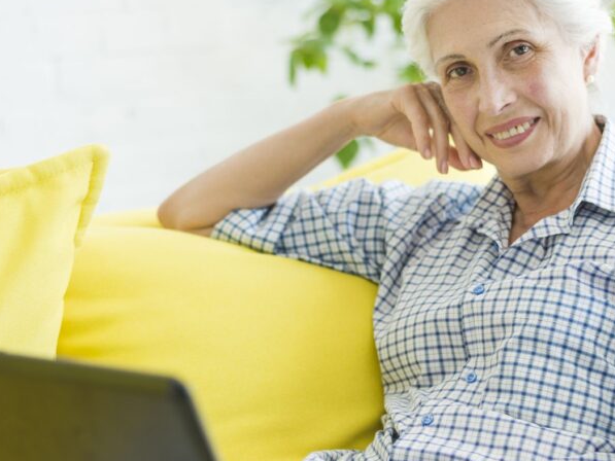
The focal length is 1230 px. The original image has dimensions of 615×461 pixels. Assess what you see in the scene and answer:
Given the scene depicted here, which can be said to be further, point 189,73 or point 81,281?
point 189,73

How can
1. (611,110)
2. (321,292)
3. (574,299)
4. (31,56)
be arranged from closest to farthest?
(574,299)
(321,292)
(31,56)
(611,110)

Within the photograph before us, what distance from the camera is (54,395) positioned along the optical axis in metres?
0.83

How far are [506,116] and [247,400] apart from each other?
49cm

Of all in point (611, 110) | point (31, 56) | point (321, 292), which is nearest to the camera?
point (321, 292)

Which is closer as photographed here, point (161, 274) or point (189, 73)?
point (161, 274)

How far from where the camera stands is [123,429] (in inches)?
31.4

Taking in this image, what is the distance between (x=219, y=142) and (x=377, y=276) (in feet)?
3.87

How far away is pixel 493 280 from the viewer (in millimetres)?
1529

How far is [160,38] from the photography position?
107 inches

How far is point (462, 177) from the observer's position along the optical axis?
6.19 feet

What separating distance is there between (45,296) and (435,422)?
0.50 m

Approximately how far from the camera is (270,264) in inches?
66.7

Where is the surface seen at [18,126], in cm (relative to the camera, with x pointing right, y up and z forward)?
(-60, 22, 258)

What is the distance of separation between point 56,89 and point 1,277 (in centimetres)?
118

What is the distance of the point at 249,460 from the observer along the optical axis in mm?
1562

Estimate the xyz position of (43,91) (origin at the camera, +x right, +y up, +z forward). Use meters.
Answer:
(-0.55, 0.29, 2.60)

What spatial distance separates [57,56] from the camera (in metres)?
2.60

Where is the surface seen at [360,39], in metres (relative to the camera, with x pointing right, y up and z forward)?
(0.13, 0.46, 2.96)

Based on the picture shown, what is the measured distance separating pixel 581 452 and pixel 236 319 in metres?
0.50

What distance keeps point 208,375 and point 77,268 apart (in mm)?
241

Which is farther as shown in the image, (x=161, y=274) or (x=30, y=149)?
(x=30, y=149)

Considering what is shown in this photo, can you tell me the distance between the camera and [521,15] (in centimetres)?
152
